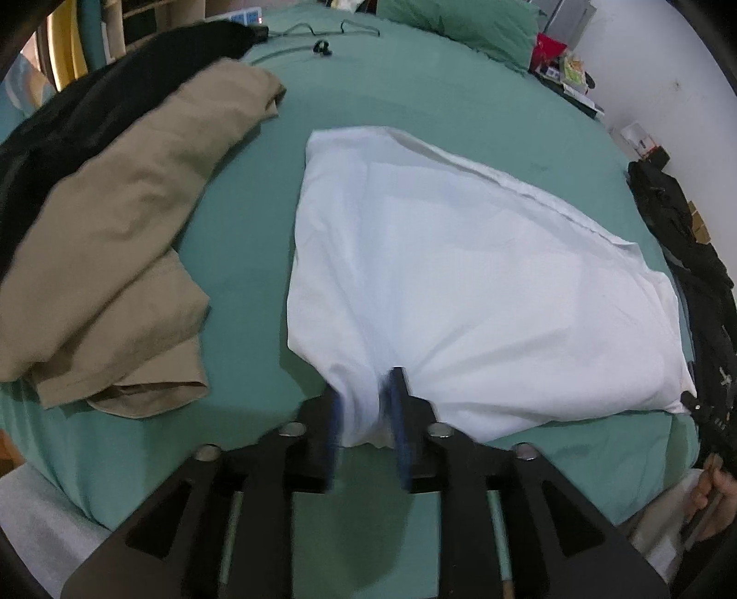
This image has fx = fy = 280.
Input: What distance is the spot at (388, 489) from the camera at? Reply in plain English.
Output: Seen from the camera, the spot at (388, 489) lies at a depth of 13.5 cm.
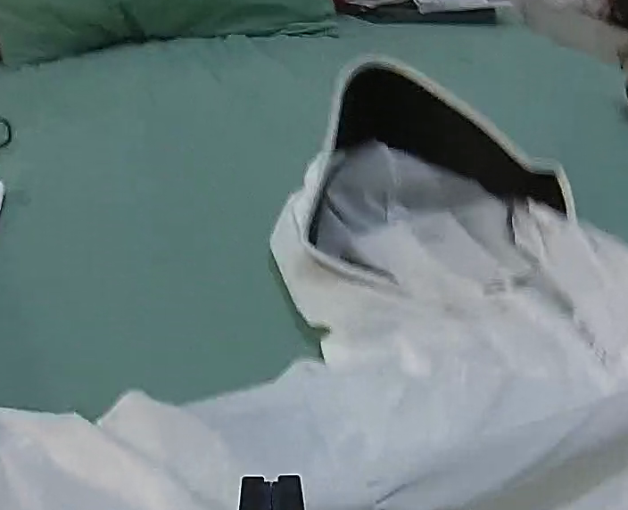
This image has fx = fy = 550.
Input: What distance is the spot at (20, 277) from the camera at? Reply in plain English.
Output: Seen from the camera, the spot at (20, 277) lies at a depth of 33.4 cm.
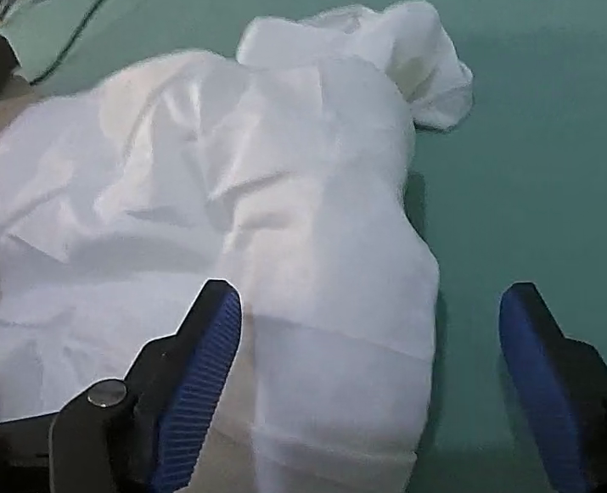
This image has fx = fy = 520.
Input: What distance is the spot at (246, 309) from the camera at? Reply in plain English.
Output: Seen from the camera, the spot at (246, 309) lies at a depth of 13.5 cm.
